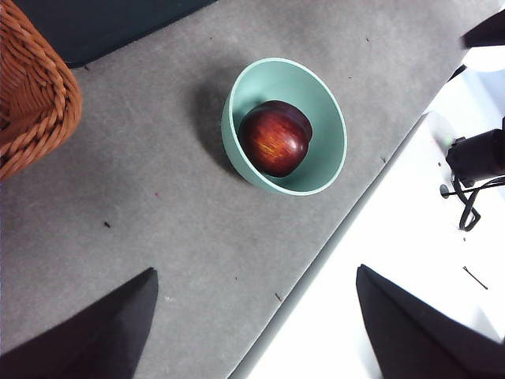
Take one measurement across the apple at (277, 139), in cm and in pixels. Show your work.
Actual span: about 6.1 cm
Edge pixels: (250, 111), (300, 162)
Span in the image = sqrt((300 - 250)^2 + (162 - 111)^2) = 71 px
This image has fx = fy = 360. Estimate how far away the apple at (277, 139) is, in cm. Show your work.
Depth = focal length * actual span / span in the image = 360 * 6.1 / 71 = 30.9 cm
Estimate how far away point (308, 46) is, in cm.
40.9
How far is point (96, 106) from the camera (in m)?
0.28
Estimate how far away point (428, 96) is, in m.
0.51
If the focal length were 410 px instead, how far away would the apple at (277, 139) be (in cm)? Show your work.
Depth = focal length * actual span / span in the image = 410 * 6.1 / 71 = 35.2 cm
